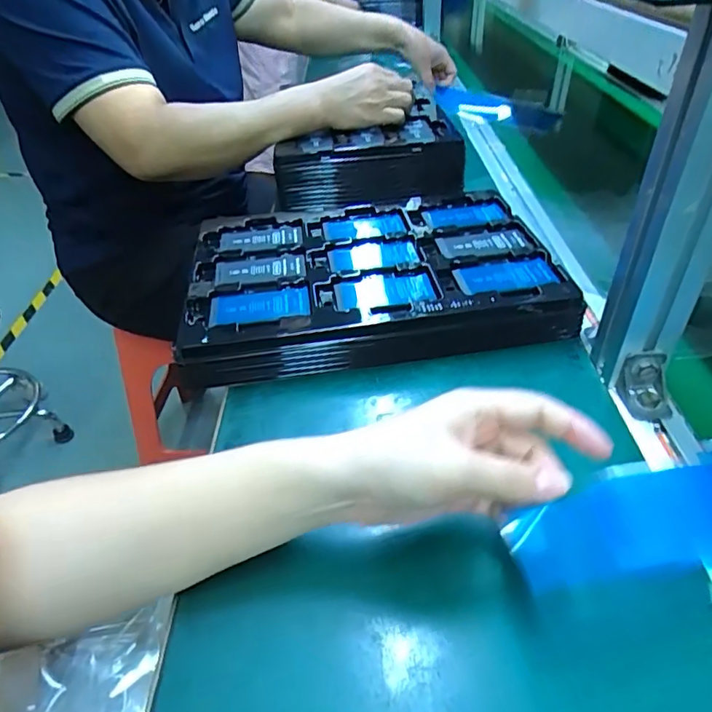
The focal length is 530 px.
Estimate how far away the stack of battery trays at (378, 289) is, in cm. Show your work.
Edges: (173, 348), (585, 301)
Real span: about 40.5 cm
Span in the image = sqrt((585 - 173)^2 + (348 - 301)^2) = 415 px
Depth = focal length * real span / span in the image = 530 * 40.5 / 415 = 51.7 cm
